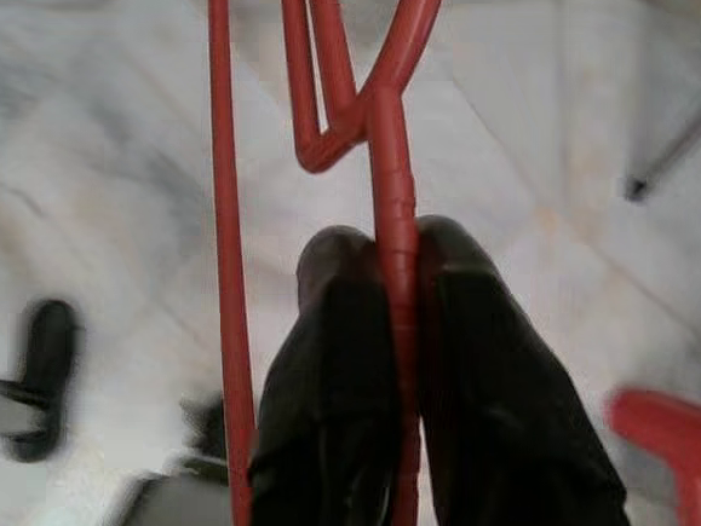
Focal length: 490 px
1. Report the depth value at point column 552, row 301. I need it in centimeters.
About 74.1 centimeters.
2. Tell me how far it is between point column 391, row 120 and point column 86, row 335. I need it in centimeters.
About 62.9 centimeters.
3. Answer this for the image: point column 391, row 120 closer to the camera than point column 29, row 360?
Yep.
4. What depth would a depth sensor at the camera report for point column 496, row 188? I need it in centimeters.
About 72.1 centimeters.
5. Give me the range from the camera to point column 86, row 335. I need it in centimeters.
About 60.2 centimeters.
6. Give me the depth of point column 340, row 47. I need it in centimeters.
About 11.5 centimeters.
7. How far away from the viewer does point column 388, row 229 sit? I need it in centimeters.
About 8.0 centimeters.
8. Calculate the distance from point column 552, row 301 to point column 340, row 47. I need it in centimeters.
About 70.5 centimeters.
